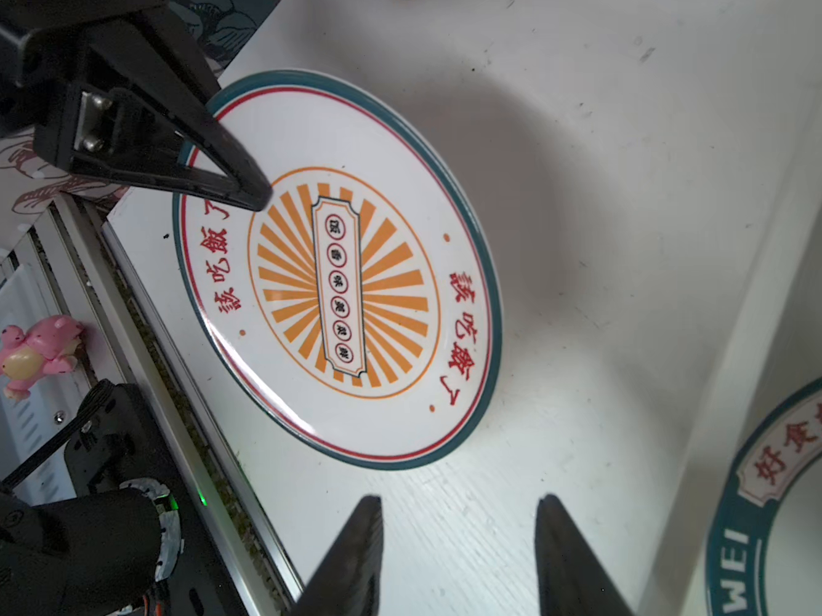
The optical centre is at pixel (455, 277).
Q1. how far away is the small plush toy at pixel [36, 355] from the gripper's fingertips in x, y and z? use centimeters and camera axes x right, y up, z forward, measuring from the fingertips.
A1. (-31.8, -0.4, 21.8)

